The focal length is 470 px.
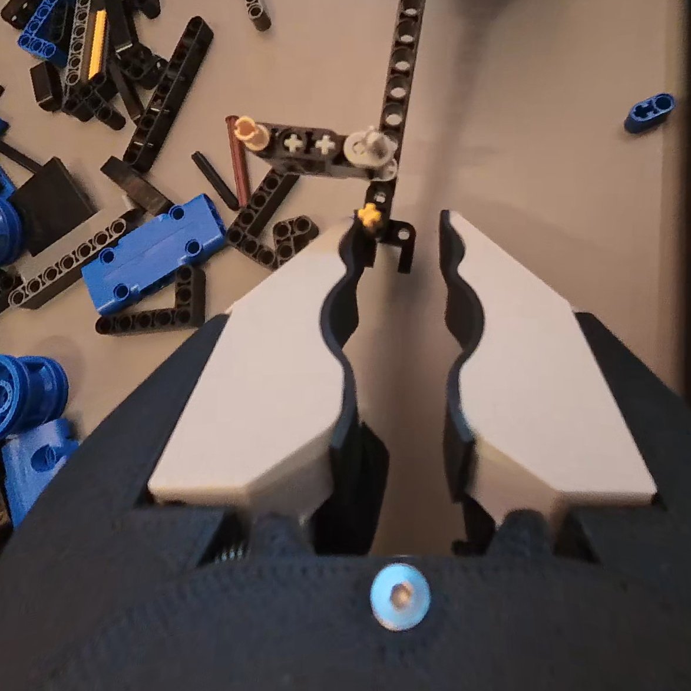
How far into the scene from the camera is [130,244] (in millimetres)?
191

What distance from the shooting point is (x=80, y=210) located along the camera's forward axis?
0.200 metres

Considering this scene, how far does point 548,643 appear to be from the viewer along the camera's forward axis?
0.161 ft

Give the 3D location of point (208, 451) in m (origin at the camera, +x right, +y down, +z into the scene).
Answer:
(-0.019, 0.014, 0.074)

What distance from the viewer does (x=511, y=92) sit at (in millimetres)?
159

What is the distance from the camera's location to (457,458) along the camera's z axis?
75mm

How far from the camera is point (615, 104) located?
5.81 inches

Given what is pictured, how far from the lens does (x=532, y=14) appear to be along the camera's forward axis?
0.158 meters

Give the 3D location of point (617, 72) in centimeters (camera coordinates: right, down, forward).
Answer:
(9.9, -9.9, 14.8)

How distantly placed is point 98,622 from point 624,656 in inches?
2.11

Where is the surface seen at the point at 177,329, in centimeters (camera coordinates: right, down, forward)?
(-6.1, -0.9, 18.6)

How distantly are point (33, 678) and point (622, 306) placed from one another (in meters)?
0.156

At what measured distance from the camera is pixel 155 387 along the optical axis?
8.5cm

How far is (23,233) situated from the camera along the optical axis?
20.9 cm
